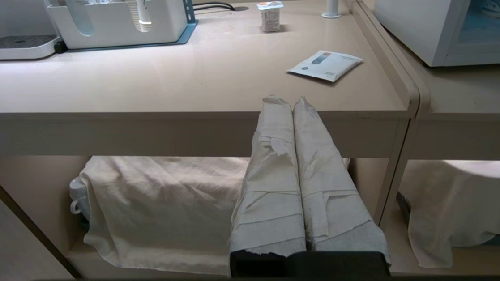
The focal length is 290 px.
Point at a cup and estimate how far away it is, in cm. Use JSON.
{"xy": [271, 16], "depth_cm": 71.5}
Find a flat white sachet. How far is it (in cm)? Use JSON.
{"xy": [325, 65], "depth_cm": 54.7}
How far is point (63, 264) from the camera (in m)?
0.801
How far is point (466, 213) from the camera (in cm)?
69.6
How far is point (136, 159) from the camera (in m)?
0.811
